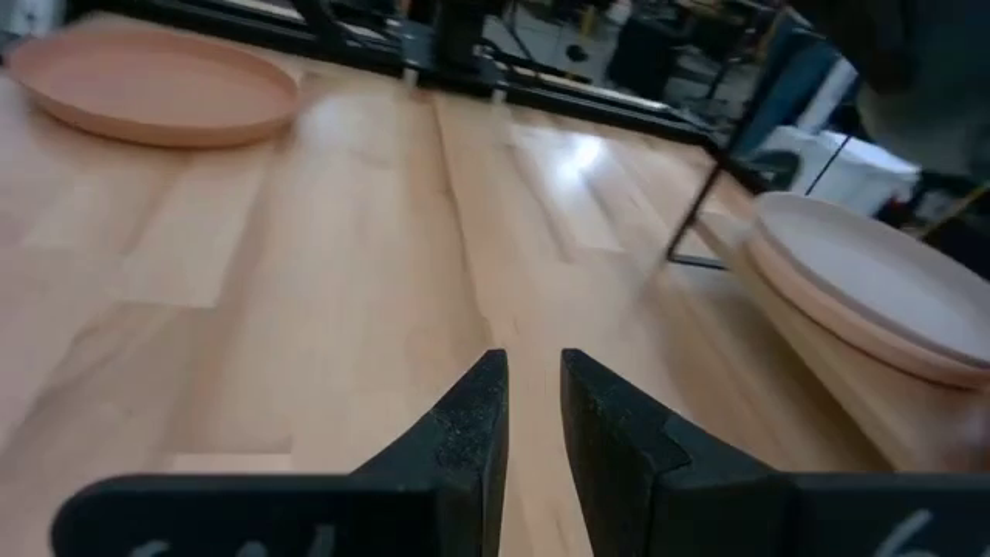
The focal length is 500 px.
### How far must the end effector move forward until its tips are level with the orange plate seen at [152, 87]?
about 33.0 cm

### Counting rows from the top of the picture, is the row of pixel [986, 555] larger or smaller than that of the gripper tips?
larger

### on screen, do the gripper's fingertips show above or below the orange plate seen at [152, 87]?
below

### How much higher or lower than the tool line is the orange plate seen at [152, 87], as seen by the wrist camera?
6.1 cm up

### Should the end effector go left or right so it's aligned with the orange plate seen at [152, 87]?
left

